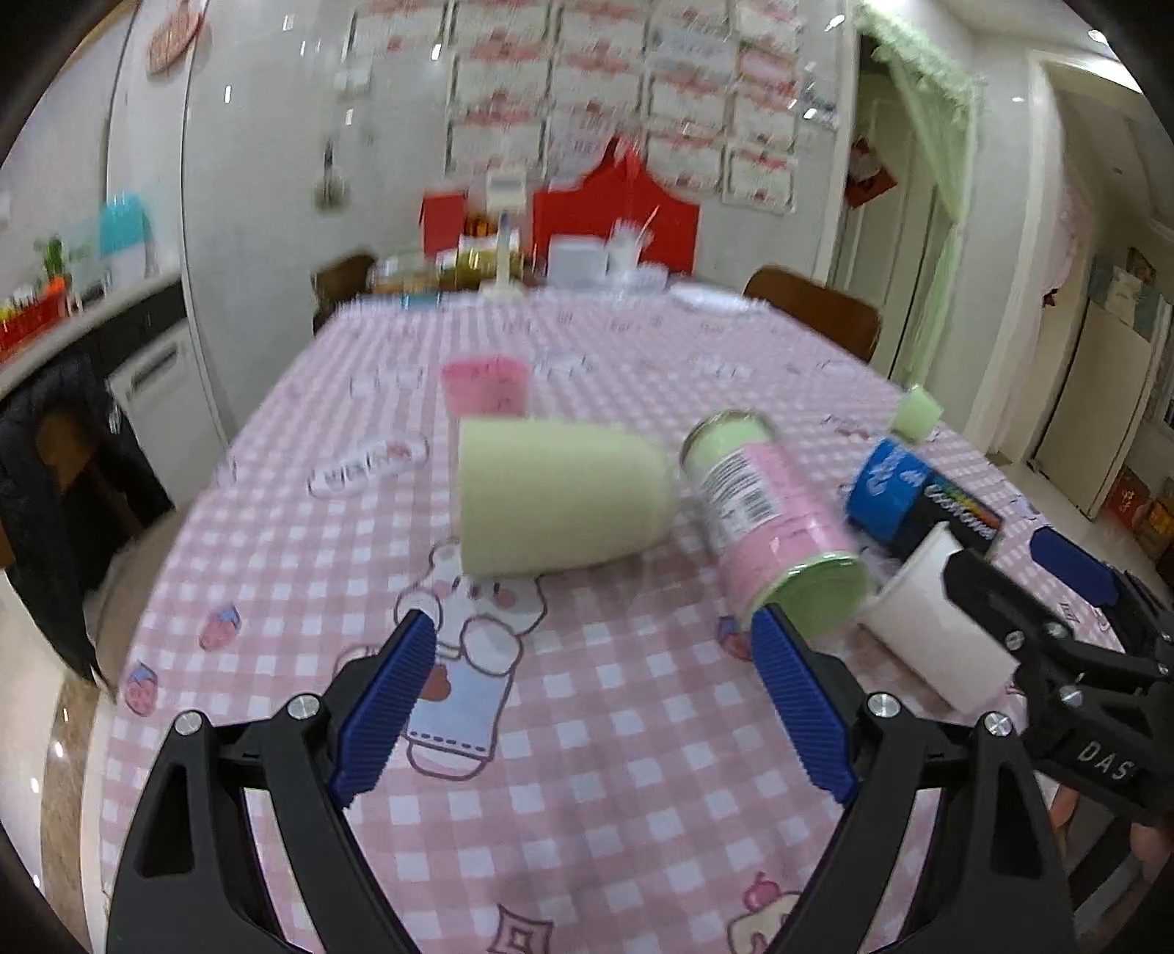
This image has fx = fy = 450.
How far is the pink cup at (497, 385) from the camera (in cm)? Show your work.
True size ~ 5.6 cm
Edge pixels: (443, 387), (528, 385)
Apparent size = sqrt((528 - 443)**2 + (387 - 385)**2) = 85 px
Distance from the camera = focal length * true size / apparent size = 450 * 5.6 / 85 = 29.6 cm
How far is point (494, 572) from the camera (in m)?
0.210
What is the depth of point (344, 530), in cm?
25.1
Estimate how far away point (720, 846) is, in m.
0.128
